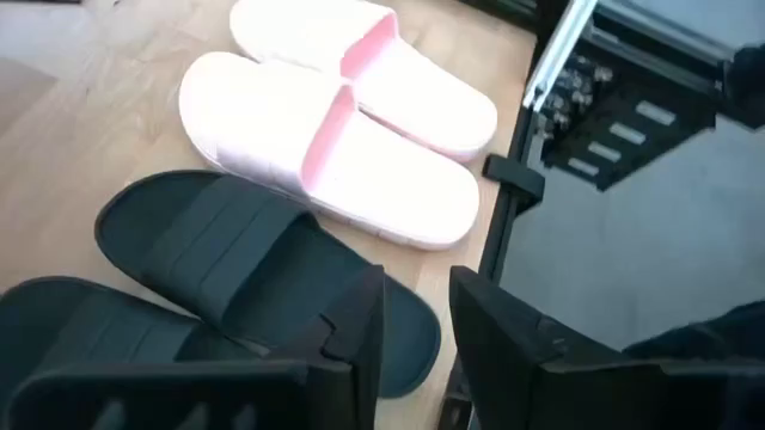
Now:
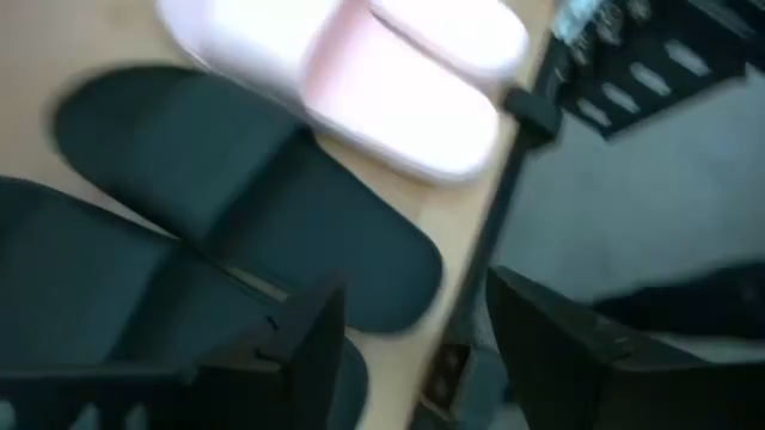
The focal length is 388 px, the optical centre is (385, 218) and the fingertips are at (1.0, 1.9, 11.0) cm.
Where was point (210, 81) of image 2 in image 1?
[225, 182]
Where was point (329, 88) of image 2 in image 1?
[325, 176]
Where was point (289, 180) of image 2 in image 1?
[295, 260]
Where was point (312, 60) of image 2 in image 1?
[310, 154]
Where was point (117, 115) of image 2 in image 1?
[150, 216]
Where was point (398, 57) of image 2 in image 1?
[384, 144]
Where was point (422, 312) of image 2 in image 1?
[423, 378]
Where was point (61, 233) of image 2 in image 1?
[105, 322]
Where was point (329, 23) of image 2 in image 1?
[323, 123]
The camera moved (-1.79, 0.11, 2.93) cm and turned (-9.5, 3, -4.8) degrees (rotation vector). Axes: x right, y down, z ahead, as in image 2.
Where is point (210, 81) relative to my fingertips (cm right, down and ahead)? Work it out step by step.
In image 1: (225, 182)
Lens distortion: small
Without the rotation = (225, 182) rotated by (9.5, -3, 4.8) degrees = (201, 99)
Parallax in y = 99 − 81 = 18 px
Pixels from centre = 99 − 218 = -119 px
Depth = (focal length × move down − pixels from centre × move ahead) / parallax = (388 × 0.11 − (-119) × 2.93) / 18 = (42.68 − (-348.67)) / 18 = 391.35 / 18 = 21.7 cm
Right of the camera = (x − centre x) × depth / focal length = (210 − 385) × 21.7 / 388 = -9.8 cm
Down from the camera = (y − centre y) × depth / focal length = (81 − 218) × 21.7 / 388 = -7.7 cm
From the fingertips = (right, down, depth) − fingertips = (-9.8, -7.7, 21.7) − (1.0, 1.9, 11.0) = (-10.8, -9.6, 10.7) cm
Would closing now pinch that exact spot? no
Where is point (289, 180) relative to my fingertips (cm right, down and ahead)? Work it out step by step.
In image 1: (295, 260)
Lens distortion: small
Without the rotation = (295, 260) rotated by (9.5, -3, 4.8) degrees = (273, 187)
Parallax in x = 273 − 289 = -16 px
Pixels from centre = 273 − 385 = -112 px
Depth = (focal length × move right − pixels from centre × move ahead) / parallax = (388 × (-1.79) − (-112) × 2.93) / (-16) = (-694.52 − (-328.16)) / (-16) = -366.36 / (-16) = 22.9 cm
Right of the camera = (x − centre x) × depth / focal length = (289 − 385) × 22.9 / 388 = -5.7 cm
Down from the camera = (y − centre y) × depth / focal length = (180 − 218) × 22.9 / 388 = -2.2 cm
From the fingertips = (right, down, depth) − fingertips = (-5.7, -2.2, 22.9) − (1.0, 1.9, 11.0) = (-6.7, -4.1, 11.9) cm
Would closing now pinch that exact spot? no
